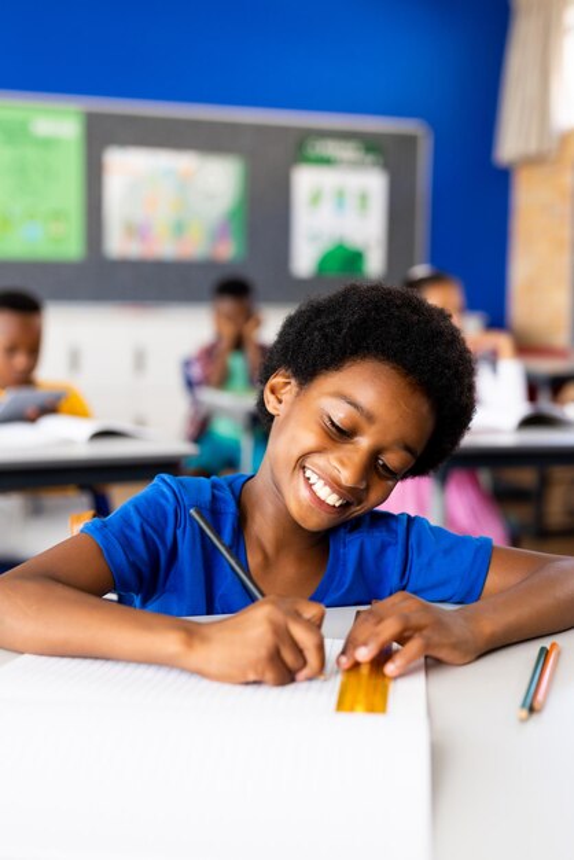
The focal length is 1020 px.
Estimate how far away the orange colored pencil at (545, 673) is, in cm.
83.1
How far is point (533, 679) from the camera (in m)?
0.792
